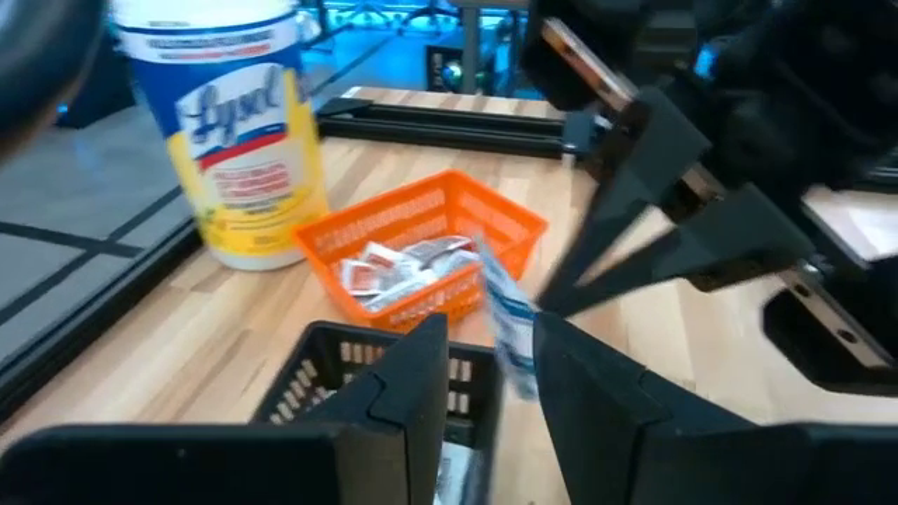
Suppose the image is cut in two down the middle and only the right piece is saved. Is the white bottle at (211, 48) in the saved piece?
No.
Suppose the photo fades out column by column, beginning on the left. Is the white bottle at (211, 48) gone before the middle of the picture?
Yes.
